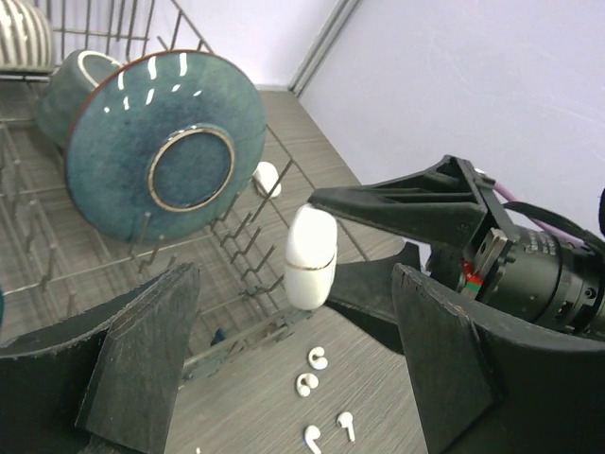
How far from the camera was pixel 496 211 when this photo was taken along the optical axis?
0.189 m

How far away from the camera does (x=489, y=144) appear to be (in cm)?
63.9

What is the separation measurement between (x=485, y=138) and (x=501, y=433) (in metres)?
0.662

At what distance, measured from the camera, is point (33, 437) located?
2.43 inches

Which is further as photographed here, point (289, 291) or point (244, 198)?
point (244, 198)

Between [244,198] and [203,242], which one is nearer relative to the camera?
[203,242]

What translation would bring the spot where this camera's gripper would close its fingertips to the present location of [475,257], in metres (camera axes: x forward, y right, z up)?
(0.032, 0.088, 0.004)

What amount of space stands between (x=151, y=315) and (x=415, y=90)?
2.345 ft

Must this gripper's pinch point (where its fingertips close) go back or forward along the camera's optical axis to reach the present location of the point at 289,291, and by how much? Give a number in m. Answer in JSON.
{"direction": "forward", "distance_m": 0.019}

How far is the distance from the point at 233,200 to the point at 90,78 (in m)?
0.191

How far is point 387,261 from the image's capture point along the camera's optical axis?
24.1 cm

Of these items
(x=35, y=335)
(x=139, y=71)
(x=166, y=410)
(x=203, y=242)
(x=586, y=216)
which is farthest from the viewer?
(x=586, y=216)

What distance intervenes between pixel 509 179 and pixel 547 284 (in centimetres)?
50.6

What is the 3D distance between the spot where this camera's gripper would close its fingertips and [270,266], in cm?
36.6

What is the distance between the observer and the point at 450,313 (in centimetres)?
9.2

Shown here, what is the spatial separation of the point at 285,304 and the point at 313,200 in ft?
1.107

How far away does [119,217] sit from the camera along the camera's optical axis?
0.344 metres

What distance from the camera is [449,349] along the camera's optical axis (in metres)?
0.093

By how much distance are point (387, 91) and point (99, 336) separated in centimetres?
75.8

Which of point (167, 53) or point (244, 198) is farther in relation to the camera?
point (244, 198)

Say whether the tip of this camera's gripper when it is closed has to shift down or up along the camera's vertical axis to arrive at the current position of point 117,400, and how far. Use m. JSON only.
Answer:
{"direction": "down", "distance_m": 0.021}

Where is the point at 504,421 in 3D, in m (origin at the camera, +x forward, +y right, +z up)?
(0.069, 0.038, -0.036)

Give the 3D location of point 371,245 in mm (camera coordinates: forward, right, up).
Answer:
(671, 124, -30)

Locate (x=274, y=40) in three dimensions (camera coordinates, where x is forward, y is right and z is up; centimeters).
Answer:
(73.3, -5.7, 37.5)

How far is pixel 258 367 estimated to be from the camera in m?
0.428

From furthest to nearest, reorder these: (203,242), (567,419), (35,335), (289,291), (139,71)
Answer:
(203,242)
(139,71)
(289,291)
(35,335)
(567,419)

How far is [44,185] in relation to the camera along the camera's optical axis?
413mm
